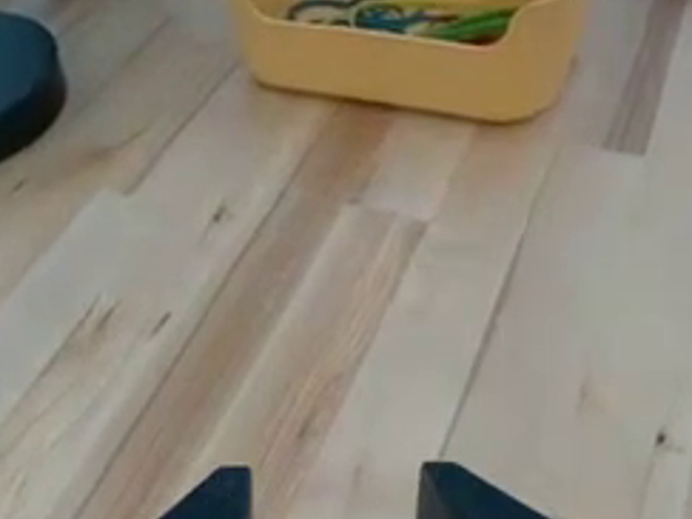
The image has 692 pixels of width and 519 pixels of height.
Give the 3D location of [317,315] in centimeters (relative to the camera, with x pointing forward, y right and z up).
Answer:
(41.8, -1.4, -2.6)

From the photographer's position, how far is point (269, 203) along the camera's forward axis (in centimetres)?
47.8

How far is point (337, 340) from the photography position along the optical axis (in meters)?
0.41

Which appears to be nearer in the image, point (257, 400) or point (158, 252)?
point (257, 400)

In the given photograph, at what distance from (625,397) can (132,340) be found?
0.21 metres

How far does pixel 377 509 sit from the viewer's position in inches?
13.45

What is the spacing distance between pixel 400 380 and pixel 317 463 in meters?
0.05

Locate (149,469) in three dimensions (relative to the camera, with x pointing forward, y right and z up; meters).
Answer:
(0.357, -0.079, -0.084)

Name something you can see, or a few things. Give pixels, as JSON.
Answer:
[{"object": "yellow-orange bin", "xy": [425, 35]}]

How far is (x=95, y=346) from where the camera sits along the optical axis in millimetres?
408

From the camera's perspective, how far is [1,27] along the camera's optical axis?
57.8 centimetres

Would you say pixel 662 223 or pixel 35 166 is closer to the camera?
pixel 662 223

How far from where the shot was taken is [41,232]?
46.9 centimetres

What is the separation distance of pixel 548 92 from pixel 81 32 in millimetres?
311

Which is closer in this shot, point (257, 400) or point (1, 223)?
point (257, 400)

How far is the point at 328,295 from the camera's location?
1.403ft

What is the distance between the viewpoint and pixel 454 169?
0.49 m

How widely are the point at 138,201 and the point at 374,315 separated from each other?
0.493ft
